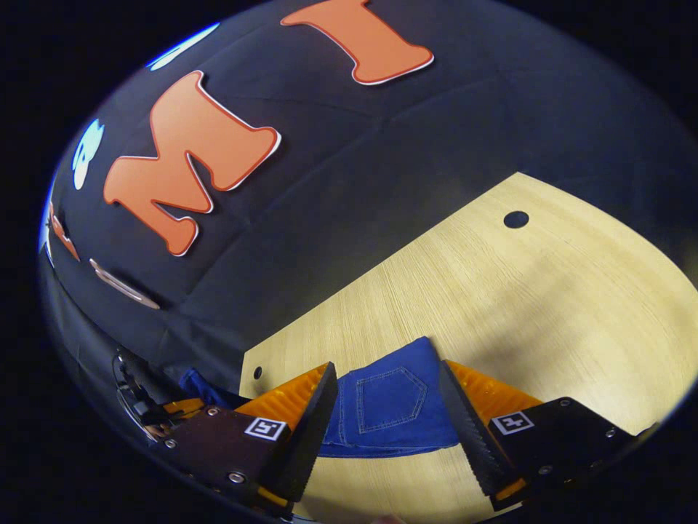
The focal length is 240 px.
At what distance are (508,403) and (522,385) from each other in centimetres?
21.5

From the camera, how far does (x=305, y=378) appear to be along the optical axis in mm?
120

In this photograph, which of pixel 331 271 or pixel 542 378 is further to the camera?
pixel 331 271

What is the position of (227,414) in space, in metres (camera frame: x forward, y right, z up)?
(0.067, -0.054, -0.070)

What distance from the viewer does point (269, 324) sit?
68.3 centimetres

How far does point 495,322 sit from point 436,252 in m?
0.241

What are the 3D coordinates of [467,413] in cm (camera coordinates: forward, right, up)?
(7.2, 4.9, -7.5)

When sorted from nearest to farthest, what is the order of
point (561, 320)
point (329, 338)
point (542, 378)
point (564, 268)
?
point (542, 378), point (561, 320), point (564, 268), point (329, 338)

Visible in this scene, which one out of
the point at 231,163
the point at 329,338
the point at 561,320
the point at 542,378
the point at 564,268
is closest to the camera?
the point at 542,378

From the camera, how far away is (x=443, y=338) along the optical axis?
33.0 centimetres

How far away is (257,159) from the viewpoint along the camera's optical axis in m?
0.334

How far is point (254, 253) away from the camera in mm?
480

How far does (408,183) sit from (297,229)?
0.810 ft

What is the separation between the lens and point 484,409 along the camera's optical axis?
7.0cm

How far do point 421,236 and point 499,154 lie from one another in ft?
1.009

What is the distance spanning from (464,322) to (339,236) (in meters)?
0.315

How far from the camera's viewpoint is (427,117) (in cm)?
32.7

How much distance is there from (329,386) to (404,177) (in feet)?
1.375

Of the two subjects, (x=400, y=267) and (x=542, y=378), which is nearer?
(x=542, y=378)

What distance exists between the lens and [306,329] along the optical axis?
62.5 centimetres

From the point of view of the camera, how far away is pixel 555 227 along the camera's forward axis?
298 mm

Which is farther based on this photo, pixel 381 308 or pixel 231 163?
pixel 381 308

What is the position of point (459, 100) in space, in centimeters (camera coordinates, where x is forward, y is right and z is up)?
(30.0, 19.2, 34.9)
